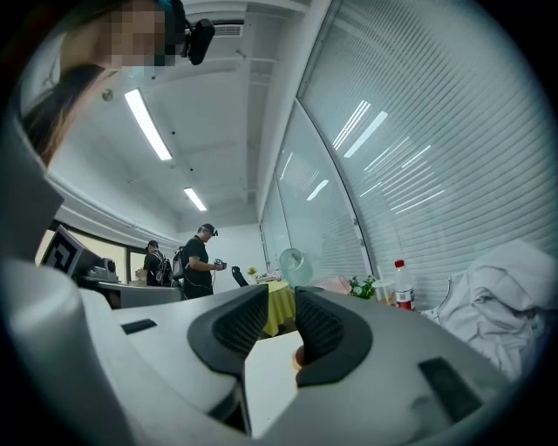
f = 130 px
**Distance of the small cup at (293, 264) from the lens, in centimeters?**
26.8

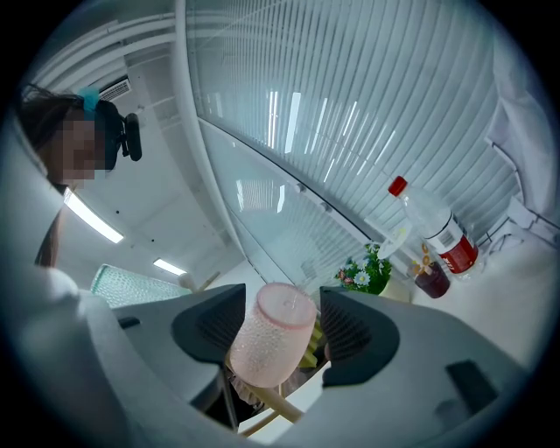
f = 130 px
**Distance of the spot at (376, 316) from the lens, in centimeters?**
4.5

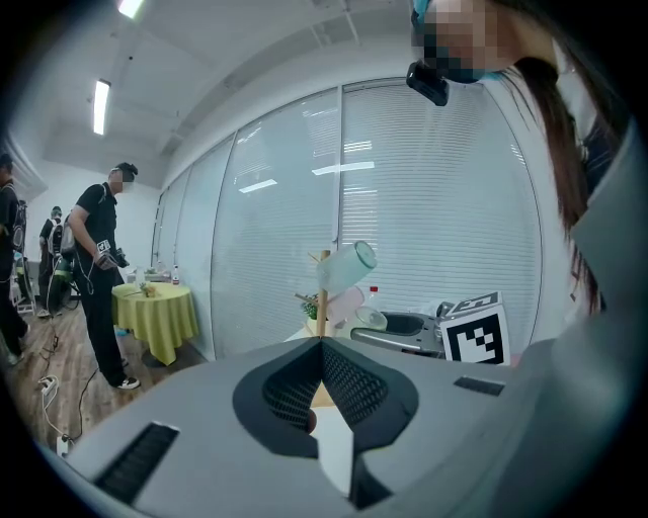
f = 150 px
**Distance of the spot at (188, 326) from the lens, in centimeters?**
107.5

